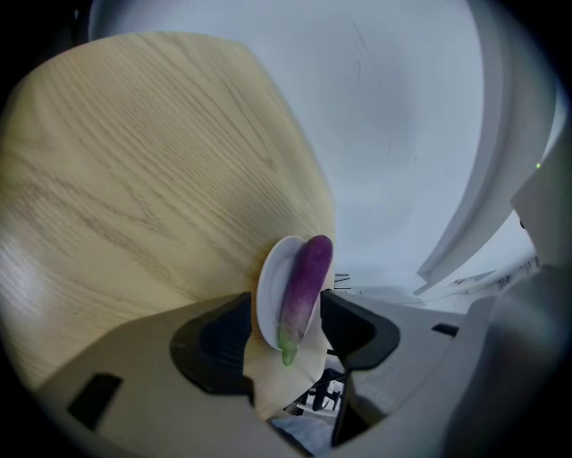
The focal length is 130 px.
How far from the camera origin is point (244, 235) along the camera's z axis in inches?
5.20

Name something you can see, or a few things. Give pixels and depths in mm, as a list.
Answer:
- eggplant [303, 285]: 153 mm

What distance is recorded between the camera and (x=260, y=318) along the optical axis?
0.419ft

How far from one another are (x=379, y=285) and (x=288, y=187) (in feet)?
6.778

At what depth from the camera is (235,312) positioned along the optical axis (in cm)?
7.0

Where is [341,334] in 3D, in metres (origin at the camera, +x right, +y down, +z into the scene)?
(0.032, 0.063, 0.065)

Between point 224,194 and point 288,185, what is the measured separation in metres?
0.128

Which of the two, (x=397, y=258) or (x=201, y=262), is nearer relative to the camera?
(x=201, y=262)

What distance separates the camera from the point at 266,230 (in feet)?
0.532

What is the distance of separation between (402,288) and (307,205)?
2.138 meters

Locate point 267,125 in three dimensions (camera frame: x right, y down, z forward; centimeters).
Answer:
(-3.3, -17.0, 19.1)

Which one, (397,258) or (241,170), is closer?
(241,170)

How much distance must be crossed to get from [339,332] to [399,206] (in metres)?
0.653

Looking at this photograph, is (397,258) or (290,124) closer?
(290,124)

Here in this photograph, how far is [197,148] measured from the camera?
9.2cm

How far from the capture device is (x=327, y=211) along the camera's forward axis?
419 mm

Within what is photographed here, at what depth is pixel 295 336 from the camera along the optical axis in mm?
133

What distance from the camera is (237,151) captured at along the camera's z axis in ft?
0.434
